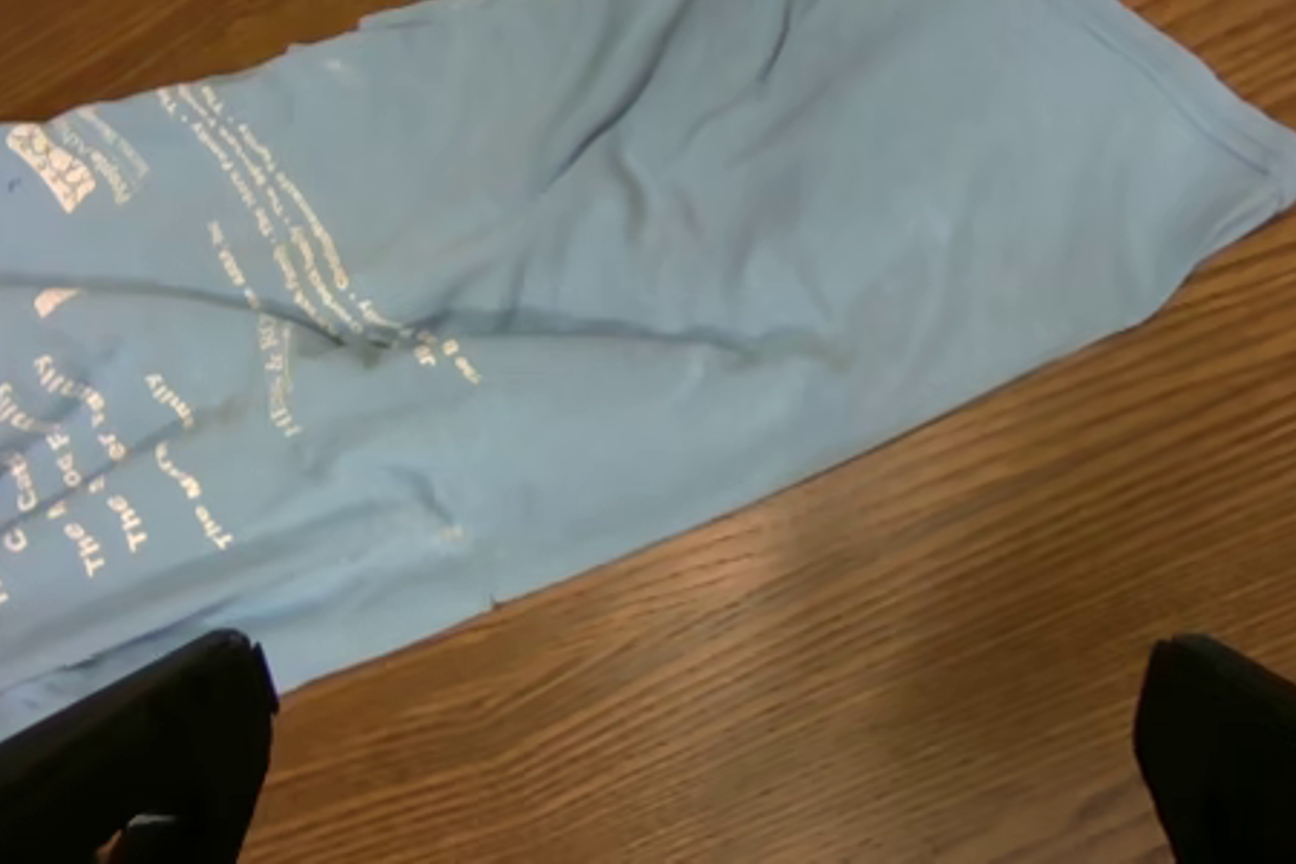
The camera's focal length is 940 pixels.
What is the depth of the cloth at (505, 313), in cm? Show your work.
Actual size ≈ 21.7 cm
Opposite edges: (402, 10), (592, 566)
Apparent size = √((592 − 402)² + (566 − 10)²) = 588 px
Depth = focal length × actual size / apparent size = 940 × 21.7 / 588 = 34.7 cm
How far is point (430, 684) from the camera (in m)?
0.317
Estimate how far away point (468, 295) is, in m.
0.332
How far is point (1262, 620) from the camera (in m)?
0.272
